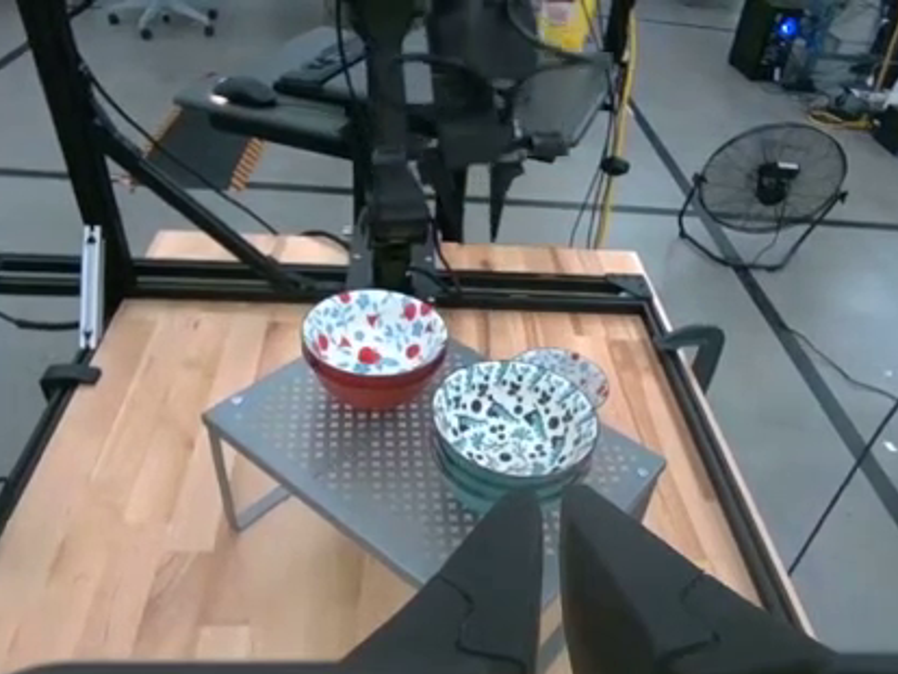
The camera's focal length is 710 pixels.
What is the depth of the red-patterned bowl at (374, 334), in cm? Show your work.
Actual size ~ 11.6 cm
Edges: (302, 334), (445, 334)
Size in the image = 445 - 302 = 143 px
Depth = focal length * actual size / size in the image = 710 * 11.6 / 143 = 57.6 cm
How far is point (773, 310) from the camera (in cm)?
263.4
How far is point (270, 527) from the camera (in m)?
0.675
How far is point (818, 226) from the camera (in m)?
3.218
